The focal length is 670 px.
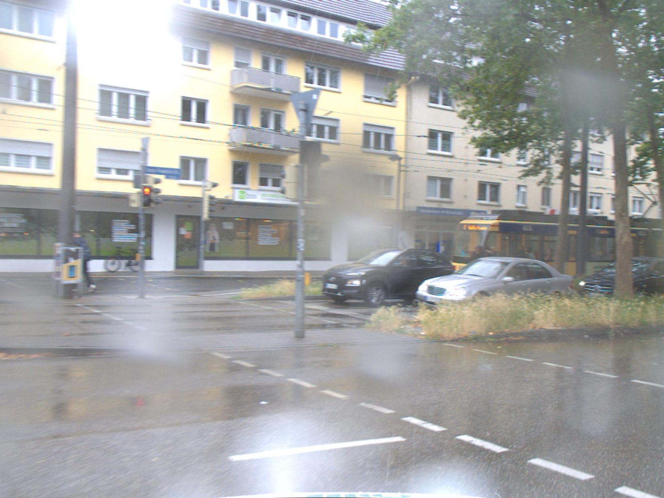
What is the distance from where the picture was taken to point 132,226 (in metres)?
31.1

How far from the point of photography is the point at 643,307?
1494 cm

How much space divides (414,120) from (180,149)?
15168 mm

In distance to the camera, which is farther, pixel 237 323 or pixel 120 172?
pixel 120 172

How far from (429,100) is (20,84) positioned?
86.1ft

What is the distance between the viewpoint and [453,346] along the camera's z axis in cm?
1212

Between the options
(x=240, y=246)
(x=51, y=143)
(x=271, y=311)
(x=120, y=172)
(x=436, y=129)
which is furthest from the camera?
(x=436, y=129)

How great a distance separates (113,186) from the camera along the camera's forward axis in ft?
100

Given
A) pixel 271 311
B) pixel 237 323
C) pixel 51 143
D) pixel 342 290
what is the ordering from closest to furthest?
pixel 237 323, pixel 271 311, pixel 342 290, pixel 51 143

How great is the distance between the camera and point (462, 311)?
41.0 ft

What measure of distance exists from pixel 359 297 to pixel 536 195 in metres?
32.8

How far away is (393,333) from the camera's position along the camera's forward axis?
1212 centimetres

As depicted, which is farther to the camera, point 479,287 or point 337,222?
point 337,222

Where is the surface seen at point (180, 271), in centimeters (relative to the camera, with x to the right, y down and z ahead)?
(-731, 103, 3230)

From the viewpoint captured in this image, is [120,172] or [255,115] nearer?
[120,172]

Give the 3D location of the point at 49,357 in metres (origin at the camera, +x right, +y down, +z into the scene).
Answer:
(-3.73, 1.36, 8.80)

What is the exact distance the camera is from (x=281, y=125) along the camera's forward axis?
117 feet

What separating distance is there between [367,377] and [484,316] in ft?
16.7

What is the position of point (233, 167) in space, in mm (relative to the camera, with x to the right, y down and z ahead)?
(-5590, -4386, 37923)

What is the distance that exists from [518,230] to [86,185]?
64.2 ft

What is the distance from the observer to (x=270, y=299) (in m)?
18.8

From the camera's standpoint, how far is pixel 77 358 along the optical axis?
874 cm

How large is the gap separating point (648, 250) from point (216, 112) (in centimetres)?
2400
